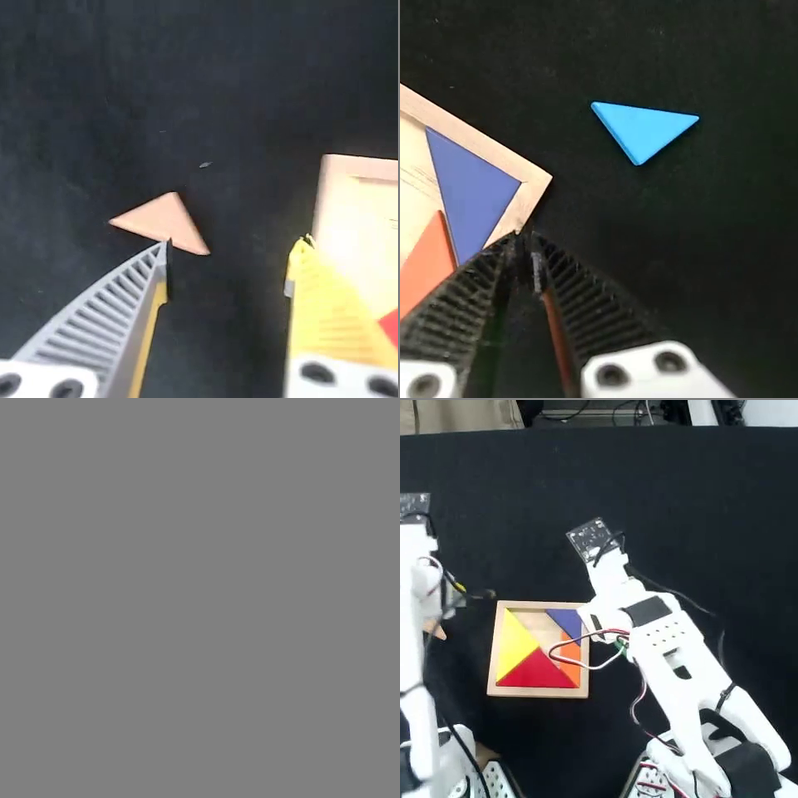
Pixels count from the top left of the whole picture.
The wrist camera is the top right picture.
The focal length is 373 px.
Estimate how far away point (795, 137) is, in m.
0.17
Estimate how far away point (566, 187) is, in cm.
16.6
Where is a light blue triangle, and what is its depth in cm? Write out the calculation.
Location: (645, 129)
Endpoints: (637, 165), (645, 108)
Apparent span = √((645 − 637)² + (165 − 108)²) = 58 px
Actual span ≈ 2.5 cm
Depth = focal length × actual span / apparent span = 373 × 2.5 / 58 = 16.1 cm
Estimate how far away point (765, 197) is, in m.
0.17
